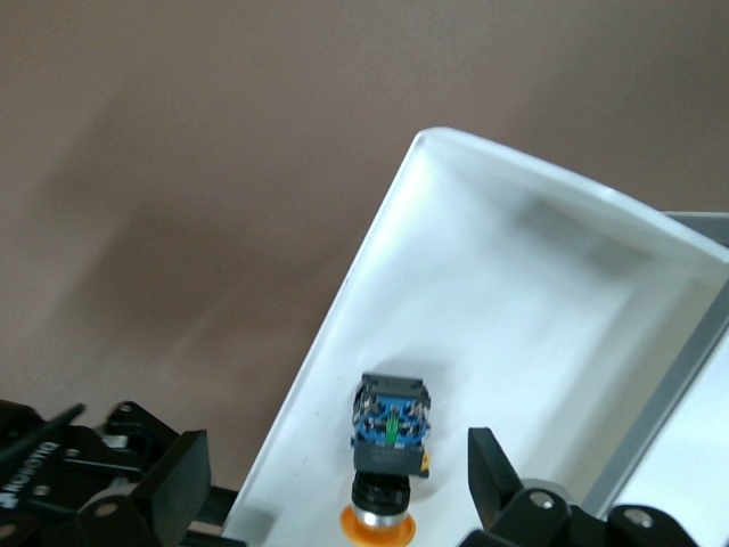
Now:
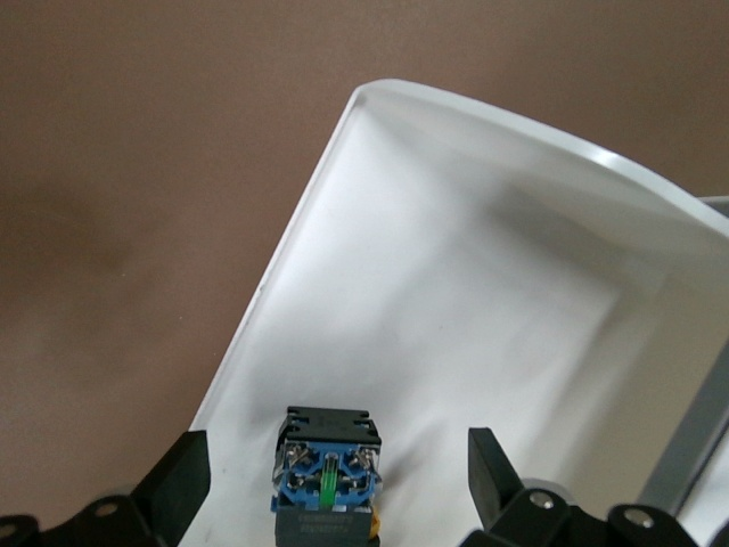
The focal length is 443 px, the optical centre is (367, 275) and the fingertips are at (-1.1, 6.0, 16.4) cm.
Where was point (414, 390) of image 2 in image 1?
[458, 362]
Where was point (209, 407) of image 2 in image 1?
[310, 369]
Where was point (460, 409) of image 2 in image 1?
[496, 378]
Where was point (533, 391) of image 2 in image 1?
[558, 365]
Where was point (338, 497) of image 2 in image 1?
[399, 438]
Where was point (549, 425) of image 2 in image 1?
[571, 394]
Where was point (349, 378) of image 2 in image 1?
[408, 352]
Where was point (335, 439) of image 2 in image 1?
[397, 395]
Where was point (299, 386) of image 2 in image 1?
[371, 357]
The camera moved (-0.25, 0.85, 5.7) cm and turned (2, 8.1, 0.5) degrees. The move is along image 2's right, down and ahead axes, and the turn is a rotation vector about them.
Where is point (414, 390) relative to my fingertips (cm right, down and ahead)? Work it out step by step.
Match in image 1: (458, 362)
Lens distortion: small, but the point shifts too little to triangulate reliably
Estimated depth ≈ 19.6 cm
Right of the camera = (x - centre x) × depth / focal length = (414 - 367) × 19.6 / 443 = 2.1 cm
Down from the camera = (y - centre y) × depth / focal length = (390 - 275) × 19.6 / 443 = 5.1 cm
Offset = (right, down, depth) - fingertips = (2.1, 5.1, 19.6) - (-1.1, 6.0, 16.4) = (3.2, -0.9, 3.2) cm
Would the fingertips close on that exact spot? no
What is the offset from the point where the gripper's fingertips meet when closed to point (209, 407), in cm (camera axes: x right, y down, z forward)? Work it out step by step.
Match in image 1: (310, 369)
Lens distortion: small
With the camera's turn undone = (310, 369) rotated by (-2, -8.1, -0.5) degrees = (245, 389)
Parallax in x = 245 - 209 = 36 px
Pixels from centre = 245 - 367 = -122 px
Depth = (focal length × move right - pixels from centre × move ahead) / parallax = (443 × (-0.25) - (-122) × 5.7) / 36 = (-110.75 - (-695.4)) / 36 = 584.65 / 36 = 16.2 cm
Right of the camera = (x - centre x) × depth / focal length = (209 - 367) × 16.2 / 443 = -5.8 cm
Down from the camera = (y - centre y) × depth / focal length = (407 - 275) × 16.2 / 443 = 4.8 cm
Offset = (right, down, depth) - fingertips = (-5.8, 4.8, 16.2) - (-1.1, 6.0, 16.4) = (-4.7, -1.2, -0.2) cm
Would the fingertips close on that exact spot? maybe
